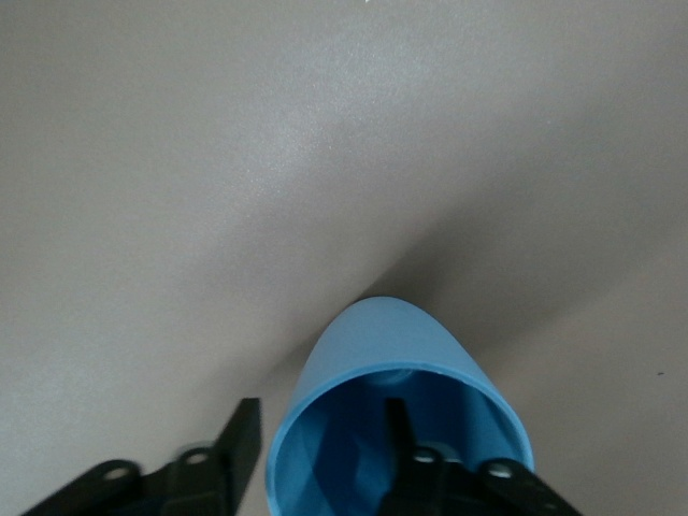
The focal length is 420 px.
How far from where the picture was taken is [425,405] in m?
0.215

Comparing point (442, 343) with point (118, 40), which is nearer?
point (442, 343)

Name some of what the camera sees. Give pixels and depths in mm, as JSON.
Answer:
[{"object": "cup", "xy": [376, 349], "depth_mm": 141}]

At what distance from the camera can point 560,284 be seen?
0.212 metres

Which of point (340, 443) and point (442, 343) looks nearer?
point (442, 343)

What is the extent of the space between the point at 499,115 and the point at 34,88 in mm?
216

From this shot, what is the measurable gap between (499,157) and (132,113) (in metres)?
0.174

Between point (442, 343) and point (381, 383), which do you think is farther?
point (381, 383)

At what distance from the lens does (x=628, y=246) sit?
8.12 inches

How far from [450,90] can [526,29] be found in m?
0.041

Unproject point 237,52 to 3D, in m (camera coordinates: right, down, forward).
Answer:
(-0.050, -0.095, 0.187)

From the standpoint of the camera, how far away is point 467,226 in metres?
0.205

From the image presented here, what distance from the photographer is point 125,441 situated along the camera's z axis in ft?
0.784

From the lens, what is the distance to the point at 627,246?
206mm

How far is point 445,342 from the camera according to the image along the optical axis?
16.2 centimetres

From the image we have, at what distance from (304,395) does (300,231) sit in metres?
0.096

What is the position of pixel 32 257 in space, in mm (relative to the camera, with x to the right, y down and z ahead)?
(-162, -3, 212)

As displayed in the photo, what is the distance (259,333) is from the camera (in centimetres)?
22.1
